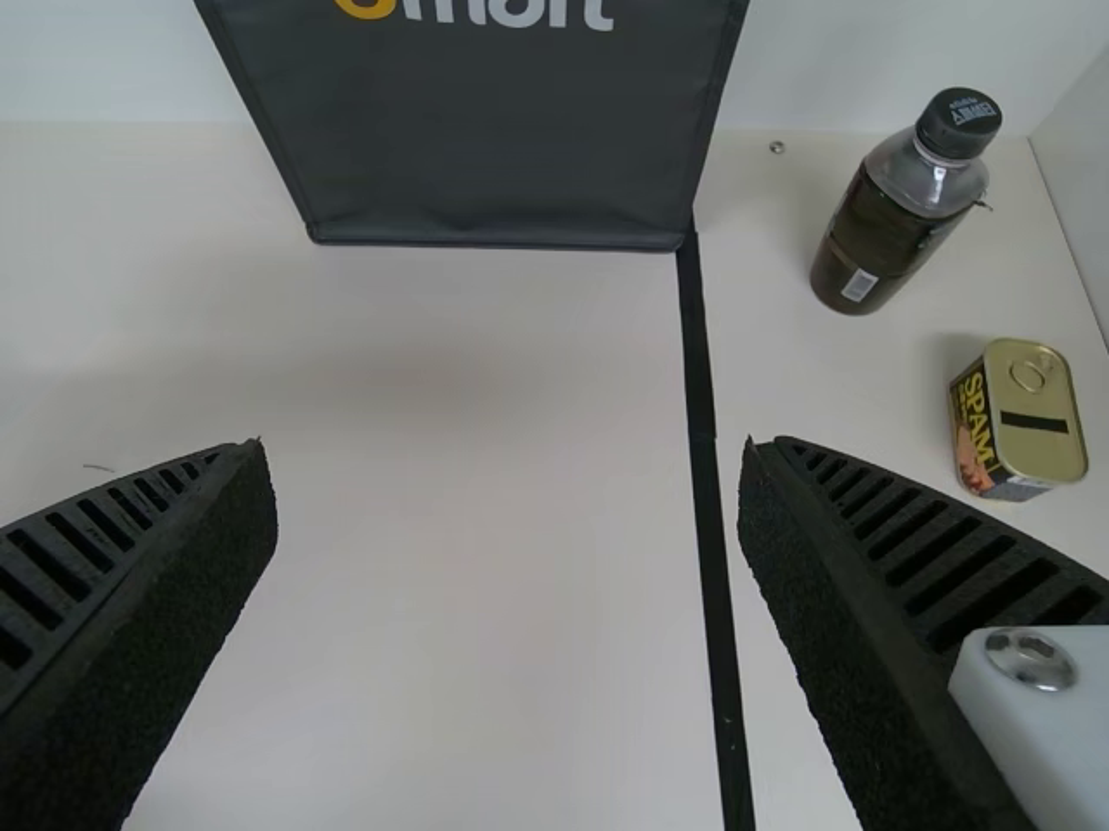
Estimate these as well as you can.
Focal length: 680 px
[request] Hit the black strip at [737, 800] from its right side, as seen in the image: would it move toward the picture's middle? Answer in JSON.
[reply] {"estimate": "yes"}
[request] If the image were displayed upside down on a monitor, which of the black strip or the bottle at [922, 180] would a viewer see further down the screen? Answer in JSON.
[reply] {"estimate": "the bottle"}
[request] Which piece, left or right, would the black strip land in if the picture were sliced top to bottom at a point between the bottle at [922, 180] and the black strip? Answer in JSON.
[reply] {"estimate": "left"}
